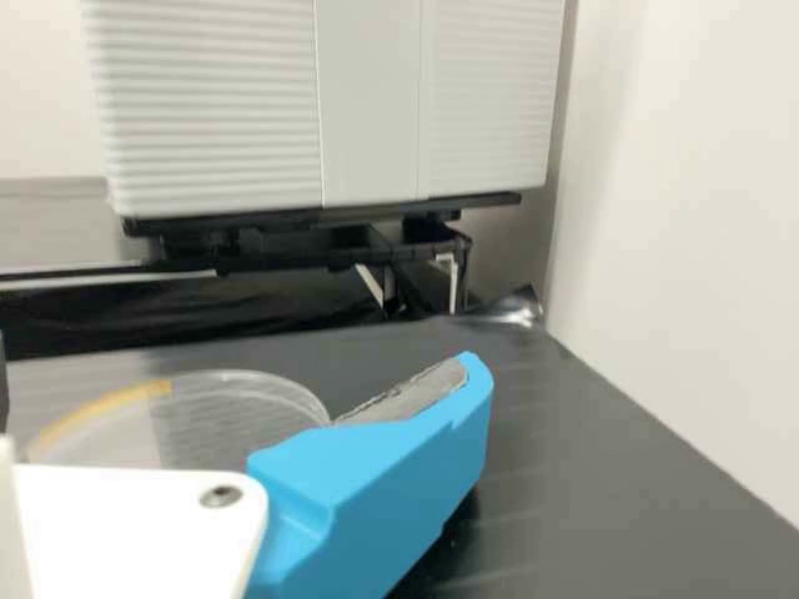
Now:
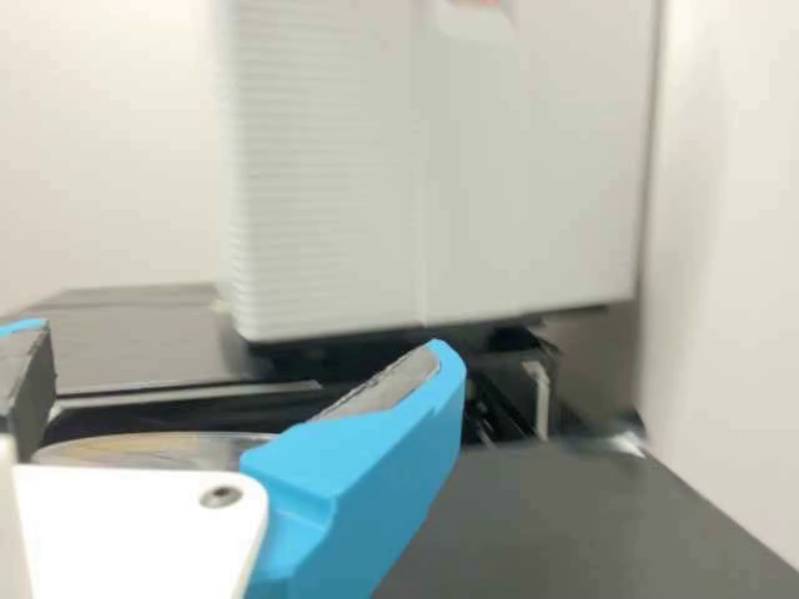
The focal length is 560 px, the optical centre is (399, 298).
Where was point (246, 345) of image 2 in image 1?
[124, 221]
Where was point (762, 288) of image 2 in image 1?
[662, 169]
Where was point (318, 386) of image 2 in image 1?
[217, 275]
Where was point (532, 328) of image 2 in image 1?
[447, 221]
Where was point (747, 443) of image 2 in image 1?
[639, 324]
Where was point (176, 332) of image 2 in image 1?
[69, 224]
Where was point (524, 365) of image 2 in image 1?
[437, 256]
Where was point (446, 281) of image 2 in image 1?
[349, 160]
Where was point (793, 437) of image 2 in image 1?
[680, 315]
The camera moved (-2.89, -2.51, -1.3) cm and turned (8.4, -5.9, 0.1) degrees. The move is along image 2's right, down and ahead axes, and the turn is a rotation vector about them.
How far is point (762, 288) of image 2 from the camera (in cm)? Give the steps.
Match in image 1: (662, 169)
Lens distortion: small
With the camera's turn undone = (662, 169) rotated by (-8.4, 5.9, -0.1) degrees = (729, 248)
Parallax in y = 248 - 288 = -40 px
Pixels from centre = 248 - 298 = -50 px
Depth = (focal length × move down - pixels from centre × move ahead) / parallax = (560 × (-2.51) - (-50) × (-1.3)) / (-40) = (-1405.6 - 65) / (-40) = -1470.6 / (-40) = 36.8 cm
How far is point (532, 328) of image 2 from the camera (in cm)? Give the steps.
Match in image 1: (447, 221)
Lens distortion: small
With the camera's turn undone = (447, 221) rotated by (-8.4, 5.9, -0.1) degrees = (505, 303)
Parallax in x = 505 - 532 = -27 px
Pixels from centre = 505 - 399 = 106 px
Depth = (focal length × move right - pixels from centre × move ahead) / parallax = (560 × (-2.89) - 106 × (-1.3)) / (-27) = (-1618.4 - (-137.8)) / (-27) = -1480.6 / (-27) = 54.8 cm
